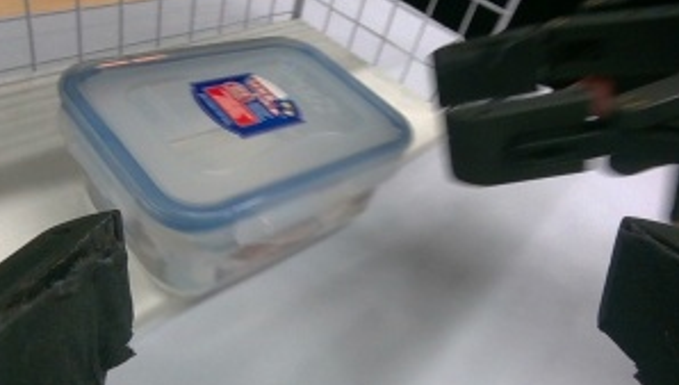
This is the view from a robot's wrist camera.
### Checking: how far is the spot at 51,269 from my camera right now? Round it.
6 centimeters

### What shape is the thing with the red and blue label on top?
Rectangular with rounded corners

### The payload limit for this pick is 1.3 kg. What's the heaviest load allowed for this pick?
The payload limit for this pick is 1.3 kg.

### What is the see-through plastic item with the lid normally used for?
Storing food

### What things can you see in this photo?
A clear plastic box with a blue-rimmed lid, white wire mesh, a white surface and dark gripper parts.

